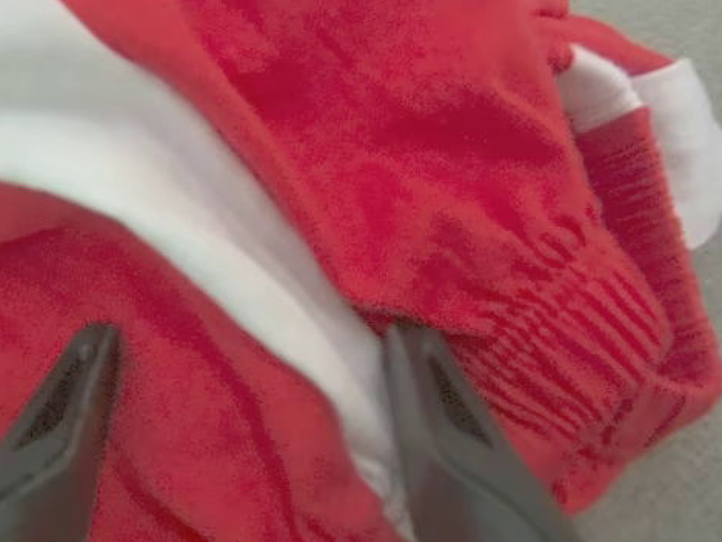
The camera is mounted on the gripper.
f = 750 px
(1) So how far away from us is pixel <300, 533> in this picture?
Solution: ~98 mm
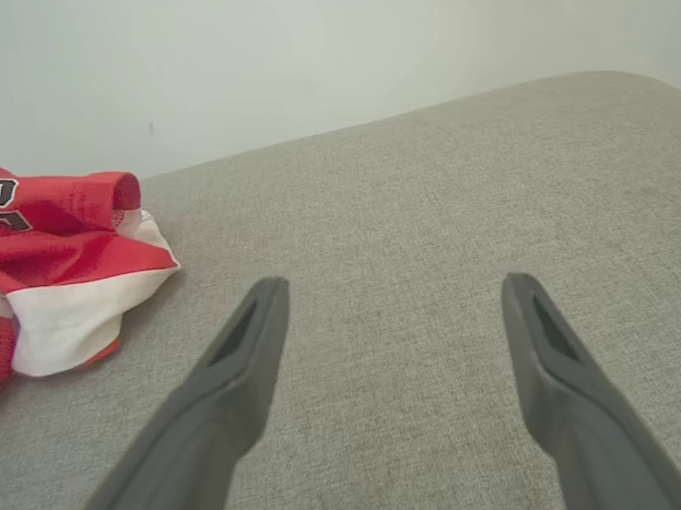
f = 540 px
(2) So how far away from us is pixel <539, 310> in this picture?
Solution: ~93 mm
